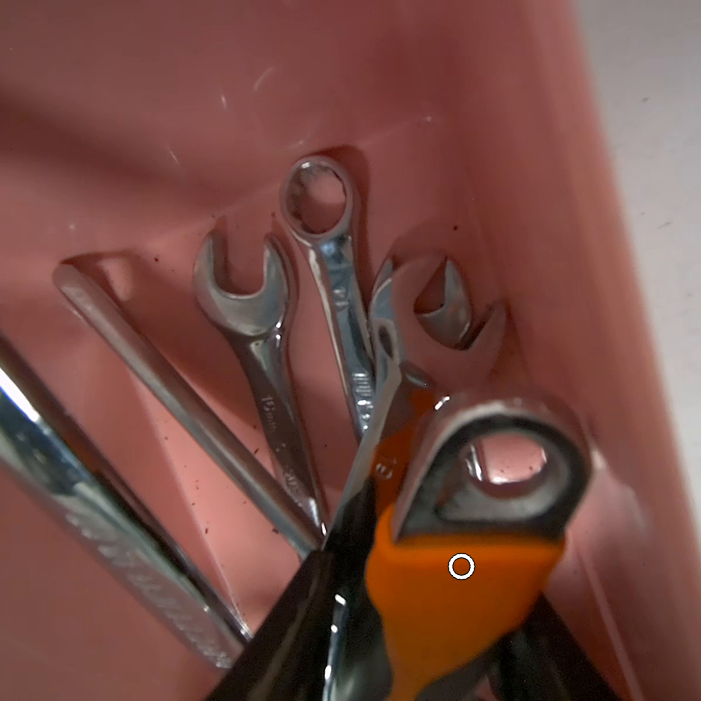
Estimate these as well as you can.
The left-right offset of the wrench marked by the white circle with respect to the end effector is 1 centimeter right.
